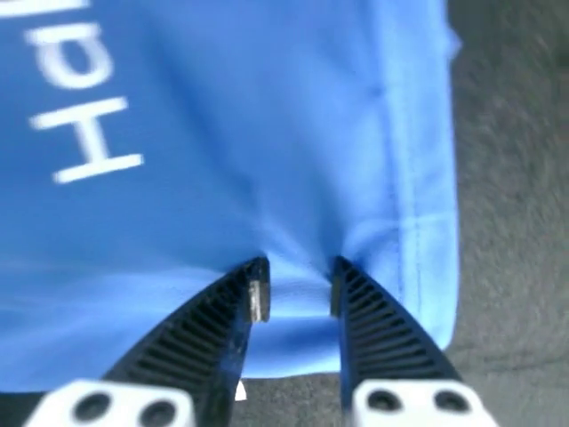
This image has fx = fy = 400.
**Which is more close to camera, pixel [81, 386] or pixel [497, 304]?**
Pixel [81, 386] sits closer.

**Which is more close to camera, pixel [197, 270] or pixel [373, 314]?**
Pixel [373, 314] sits closer.

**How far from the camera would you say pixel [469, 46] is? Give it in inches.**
The depth is 4.9 inches.

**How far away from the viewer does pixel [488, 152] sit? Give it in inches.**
Pixel [488, 152] sits about 5.3 inches away.

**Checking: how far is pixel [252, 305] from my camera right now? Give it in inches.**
It's roughly 4.8 inches from the lens.

